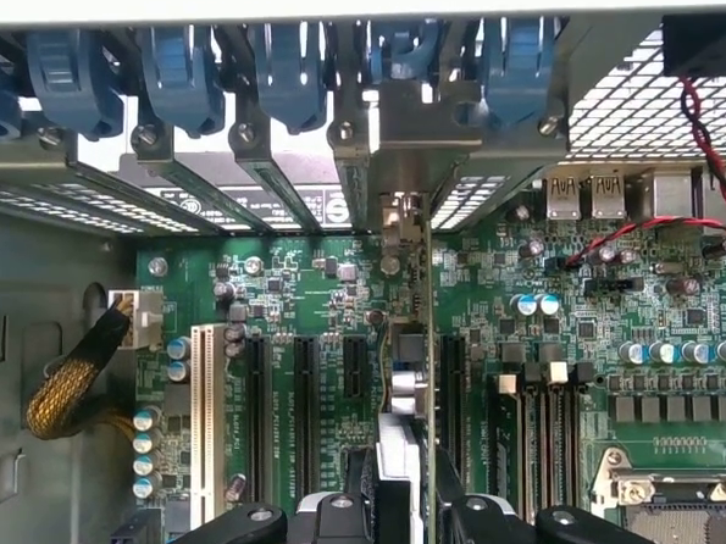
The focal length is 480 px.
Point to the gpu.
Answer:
(406, 379)

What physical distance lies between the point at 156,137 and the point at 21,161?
0.029m

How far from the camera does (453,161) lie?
0.344 feet

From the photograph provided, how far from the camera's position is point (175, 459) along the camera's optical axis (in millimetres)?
202

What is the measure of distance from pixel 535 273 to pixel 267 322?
11.6cm

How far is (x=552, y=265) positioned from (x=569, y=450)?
77 mm

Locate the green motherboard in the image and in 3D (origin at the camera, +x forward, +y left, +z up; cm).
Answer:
[654,301], at (20.4, -12.4, -1.3)

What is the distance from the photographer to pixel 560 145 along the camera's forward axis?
0.321 ft

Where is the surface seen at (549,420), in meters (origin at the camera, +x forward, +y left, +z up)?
(0.198, -0.078, -0.062)

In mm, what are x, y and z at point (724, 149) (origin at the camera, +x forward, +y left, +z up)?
(159, -120, 41)

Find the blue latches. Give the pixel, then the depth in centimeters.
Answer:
(289,76), 8.4 centimeters

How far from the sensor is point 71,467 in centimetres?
17.3

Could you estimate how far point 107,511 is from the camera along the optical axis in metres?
0.191

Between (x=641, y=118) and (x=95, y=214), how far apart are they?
0.163m

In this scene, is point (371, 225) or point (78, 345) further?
point (371, 225)

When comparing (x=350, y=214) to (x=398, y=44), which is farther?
(x=350, y=214)

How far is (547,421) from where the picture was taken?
198 millimetres

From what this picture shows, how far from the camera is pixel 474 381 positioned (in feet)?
0.666

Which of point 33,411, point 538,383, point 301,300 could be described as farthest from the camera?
point 301,300

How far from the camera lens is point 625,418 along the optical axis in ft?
0.635
